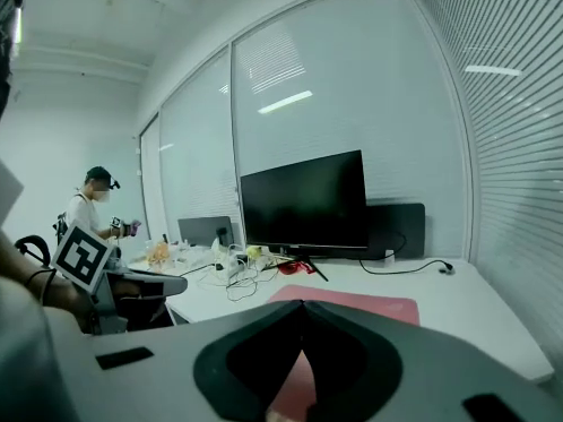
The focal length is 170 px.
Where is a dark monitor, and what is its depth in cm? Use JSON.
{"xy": [311, 204], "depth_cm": 67.9}
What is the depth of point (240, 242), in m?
1.140
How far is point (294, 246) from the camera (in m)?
0.743
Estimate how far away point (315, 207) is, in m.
0.672
